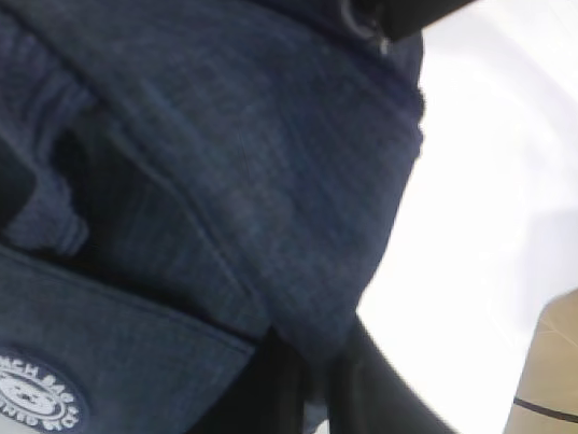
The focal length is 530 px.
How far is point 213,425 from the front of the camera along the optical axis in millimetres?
74

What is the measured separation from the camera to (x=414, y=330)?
28.3 centimetres

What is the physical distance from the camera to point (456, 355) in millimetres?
292

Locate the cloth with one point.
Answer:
[233, 162]

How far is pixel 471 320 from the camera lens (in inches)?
11.95

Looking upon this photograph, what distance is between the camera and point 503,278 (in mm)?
323

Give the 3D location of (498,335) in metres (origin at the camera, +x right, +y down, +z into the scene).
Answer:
(0.124, 0.070, 0.310)

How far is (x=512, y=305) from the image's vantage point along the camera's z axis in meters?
0.32

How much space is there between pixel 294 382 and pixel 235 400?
0.01 meters

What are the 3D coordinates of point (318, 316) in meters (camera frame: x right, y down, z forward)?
(0.005, 0.017, 0.090)

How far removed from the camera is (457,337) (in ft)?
0.97

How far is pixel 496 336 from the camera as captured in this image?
0.31 m
